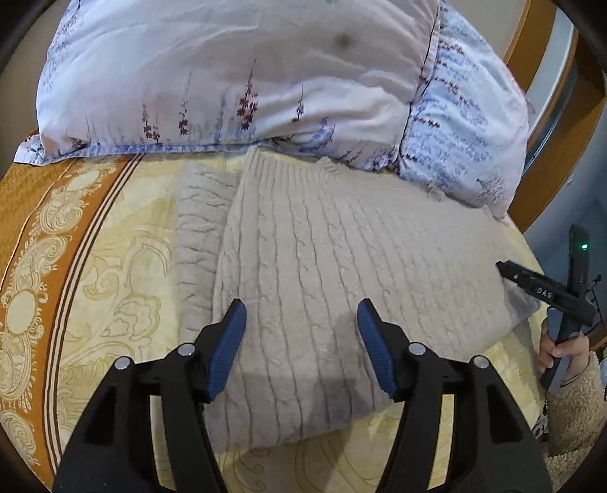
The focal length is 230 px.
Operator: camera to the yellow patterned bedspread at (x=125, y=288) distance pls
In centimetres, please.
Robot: 11.8 centimetres
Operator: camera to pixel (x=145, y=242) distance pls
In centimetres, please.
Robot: 14.4 centimetres
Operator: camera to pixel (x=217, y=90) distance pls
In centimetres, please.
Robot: 17.2 centimetres
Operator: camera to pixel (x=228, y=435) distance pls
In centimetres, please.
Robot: 7.6 centimetres
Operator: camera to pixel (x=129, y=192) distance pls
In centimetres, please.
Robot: 16.7 centimetres
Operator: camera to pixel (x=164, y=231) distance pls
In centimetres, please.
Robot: 15.6 centimetres
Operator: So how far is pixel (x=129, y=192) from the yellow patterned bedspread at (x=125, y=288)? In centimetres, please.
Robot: 10.1 centimetres
